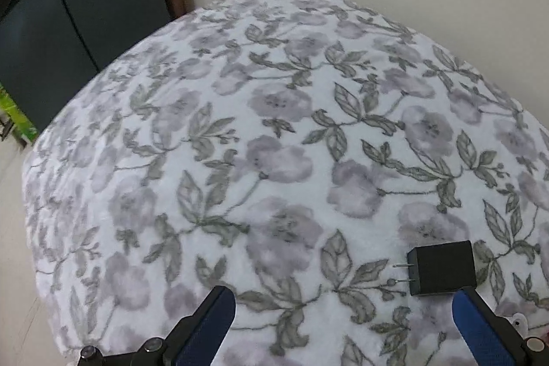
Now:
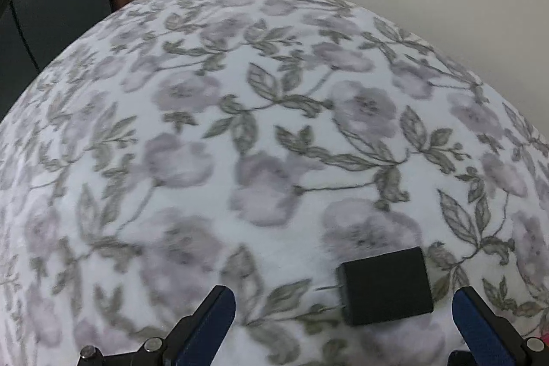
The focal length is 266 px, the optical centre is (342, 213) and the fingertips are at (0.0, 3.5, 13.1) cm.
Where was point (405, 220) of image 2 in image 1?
[458, 222]
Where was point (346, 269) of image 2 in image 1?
[416, 252]
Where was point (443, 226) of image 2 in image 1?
[485, 228]
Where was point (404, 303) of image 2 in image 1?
[456, 280]
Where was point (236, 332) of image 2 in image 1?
[328, 296]
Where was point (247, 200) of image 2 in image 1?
[341, 196]
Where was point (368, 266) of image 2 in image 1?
[433, 251]
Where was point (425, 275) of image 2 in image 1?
[472, 262]
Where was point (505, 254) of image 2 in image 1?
[532, 256]
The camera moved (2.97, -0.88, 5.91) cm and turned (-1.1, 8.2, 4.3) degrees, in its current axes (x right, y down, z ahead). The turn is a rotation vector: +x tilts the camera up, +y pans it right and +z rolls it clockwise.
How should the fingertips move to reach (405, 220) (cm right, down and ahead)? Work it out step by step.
In image 1: (458, 222)
Lens distortion: too large to triangulate
Depth by eye ≈ 19.3 cm
Right of the camera = (x − centre x) × depth / focal length = (405 − 342) × 19.3 / 266 = 4.6 cm
Down from the camera = (y − centre y) × depth / focal length = (220 − 213) × 19.3 / 266 = 0.5 cm
From the fingertips = (right, down, depth) − fingertips = (4.6, 0.5, 19.3) − (0.0, 3.5, 13.1) = (4.6, -3.0, 6.2) cm
Between the fingers? no
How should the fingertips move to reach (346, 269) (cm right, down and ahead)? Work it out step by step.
In image 1: (416, 252)
Lens distortion: too large to triangulate
Depth by eye ≈ 14.7 cm
Right of the camera = (x − centre x) × depth / focal length = (346 − 342) × 14.7 / 266 = 0.2 cm
Down from the camera = (y − centre y) × depth / focal length = (269 − 213) × 14.7 / 266 = 3.1 cm
From the fingertips = (right, down, depth) − fingertips = (0.2, 3.1, 14.7) − (0.0, 3.5, 13.1) = (0.2, -0.4, 1.6) cm
Between the fingers? no
